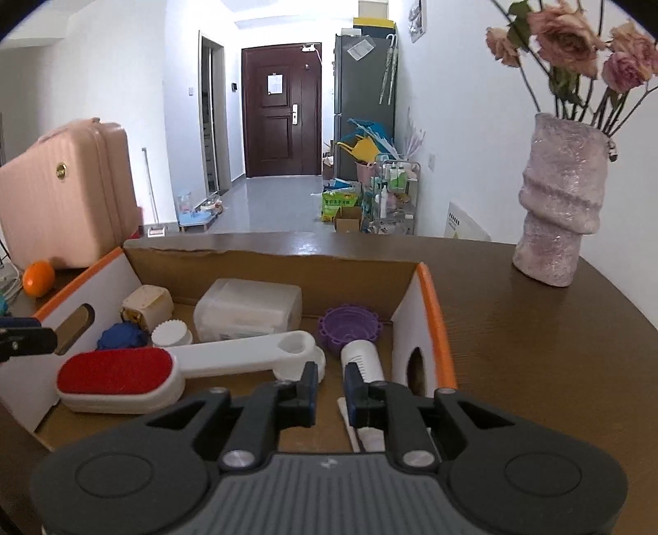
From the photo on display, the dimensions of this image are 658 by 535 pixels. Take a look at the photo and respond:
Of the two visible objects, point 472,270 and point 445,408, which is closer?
point 445,408

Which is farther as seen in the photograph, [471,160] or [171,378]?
[471,160]

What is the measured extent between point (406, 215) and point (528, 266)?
162.8cm

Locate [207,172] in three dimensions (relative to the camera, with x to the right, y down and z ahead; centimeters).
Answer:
(-147.6, -148.7, 321.4)

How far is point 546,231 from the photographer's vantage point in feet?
1.13

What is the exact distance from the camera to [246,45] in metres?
3.21

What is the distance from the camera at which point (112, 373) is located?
0.19 m

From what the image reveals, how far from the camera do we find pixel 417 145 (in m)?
1.80

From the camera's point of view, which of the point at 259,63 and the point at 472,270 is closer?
the point at 472,270

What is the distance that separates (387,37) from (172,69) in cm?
196.8

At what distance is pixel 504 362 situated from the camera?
249mm

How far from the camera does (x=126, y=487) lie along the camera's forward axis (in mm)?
39

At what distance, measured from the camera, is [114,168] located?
14.51 inches

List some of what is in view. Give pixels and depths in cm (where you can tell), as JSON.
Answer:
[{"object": "blue lid", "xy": [121, 336], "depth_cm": 23.8}, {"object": "clear plastic case", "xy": [247, 307]}, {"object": "red-and-white lint brush", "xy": [119, 373], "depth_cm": 18.8}, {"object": "purple lid", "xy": [350, 325], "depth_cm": 25.6}, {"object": "open cardboard box", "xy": [263, 259], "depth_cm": 26.9}, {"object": "white spray bottle", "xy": [364, 362]}]

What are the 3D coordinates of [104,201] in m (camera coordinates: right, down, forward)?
(-0.351, -0.149, 0.360)

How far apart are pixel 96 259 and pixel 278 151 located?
14.356 feet

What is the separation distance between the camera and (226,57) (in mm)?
2912

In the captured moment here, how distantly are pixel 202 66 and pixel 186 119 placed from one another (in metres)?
0.85
